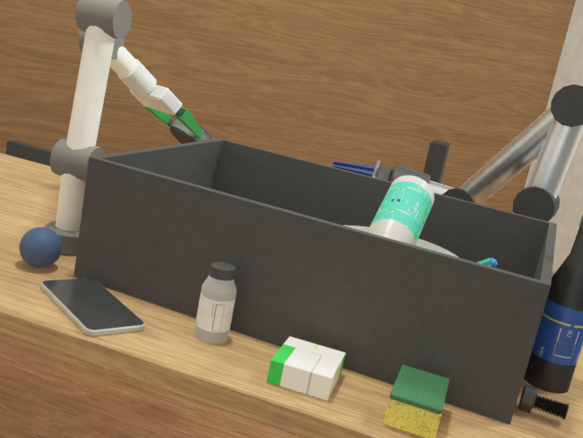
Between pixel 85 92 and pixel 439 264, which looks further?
pixel 85 92

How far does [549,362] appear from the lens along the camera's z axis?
3.124ft

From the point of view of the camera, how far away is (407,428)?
2.560 feet

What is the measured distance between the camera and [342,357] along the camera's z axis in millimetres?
869

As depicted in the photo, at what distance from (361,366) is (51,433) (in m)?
1.170

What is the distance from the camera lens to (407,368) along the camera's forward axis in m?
0.851

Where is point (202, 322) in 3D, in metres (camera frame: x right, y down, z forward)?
(-0.108, 0.125, 0.901)

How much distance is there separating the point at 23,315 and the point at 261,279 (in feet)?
0.938

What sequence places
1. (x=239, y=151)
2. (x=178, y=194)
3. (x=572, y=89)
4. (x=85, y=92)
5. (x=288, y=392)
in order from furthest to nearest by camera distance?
(x=239, y=151) > (x=572, y=89) > (x=85, y=92) > (x=178, y=194) > (x=288, y=392)

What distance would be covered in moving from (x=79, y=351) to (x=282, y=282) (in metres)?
0.252

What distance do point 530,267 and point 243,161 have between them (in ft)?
1.714

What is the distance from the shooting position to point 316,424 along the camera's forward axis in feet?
2.565

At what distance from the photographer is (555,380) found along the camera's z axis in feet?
3.130

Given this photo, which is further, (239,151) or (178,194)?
(239,151)

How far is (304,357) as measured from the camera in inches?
33.40

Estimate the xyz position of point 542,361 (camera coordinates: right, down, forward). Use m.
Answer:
(0.324, 0.184, 0.957)

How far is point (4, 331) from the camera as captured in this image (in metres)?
0.883

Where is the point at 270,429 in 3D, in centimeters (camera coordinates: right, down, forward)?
(-5.6, 57.0, 201.1)

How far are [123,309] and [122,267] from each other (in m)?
0.085

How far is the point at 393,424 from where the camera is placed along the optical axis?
78.4 centimetres

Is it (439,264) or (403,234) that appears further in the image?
(403,234)

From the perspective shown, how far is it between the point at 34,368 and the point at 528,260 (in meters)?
1.463

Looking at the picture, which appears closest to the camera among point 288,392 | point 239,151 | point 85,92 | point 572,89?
point 288,392
